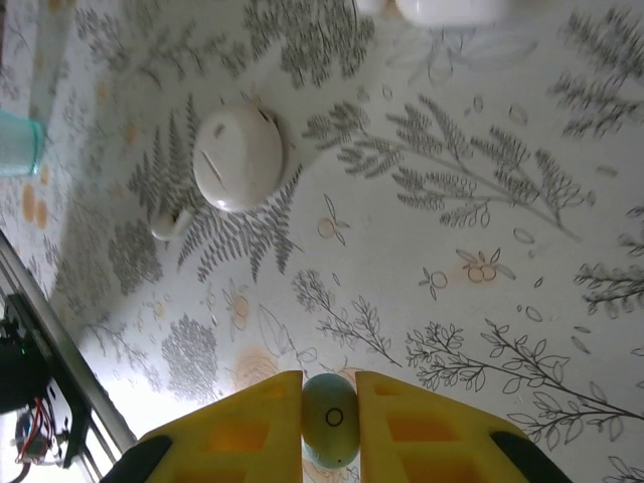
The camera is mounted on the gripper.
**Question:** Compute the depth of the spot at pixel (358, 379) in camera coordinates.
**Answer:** Around 84 millimeters

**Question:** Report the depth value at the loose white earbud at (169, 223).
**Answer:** Around 227 millimeters

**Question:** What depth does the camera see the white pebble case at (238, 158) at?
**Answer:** Around 167 millimeters

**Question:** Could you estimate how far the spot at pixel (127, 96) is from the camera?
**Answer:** Around 267 millimeters

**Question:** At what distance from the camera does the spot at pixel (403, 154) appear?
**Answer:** Around 143 millimeters

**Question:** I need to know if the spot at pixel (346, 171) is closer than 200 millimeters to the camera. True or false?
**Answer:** True

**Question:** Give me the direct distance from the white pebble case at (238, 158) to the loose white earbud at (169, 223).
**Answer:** Around 84 millimeters

